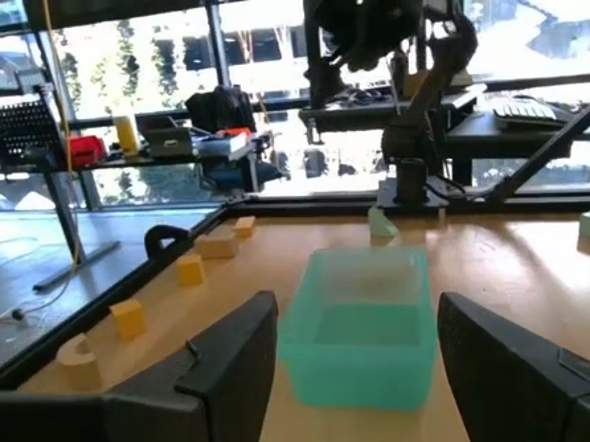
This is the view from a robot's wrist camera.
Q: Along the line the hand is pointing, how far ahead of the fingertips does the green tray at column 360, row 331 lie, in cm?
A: around 30.0 centimetres
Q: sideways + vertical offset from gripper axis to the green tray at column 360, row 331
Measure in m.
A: right by 0.035 metres, down by 0.188 metres
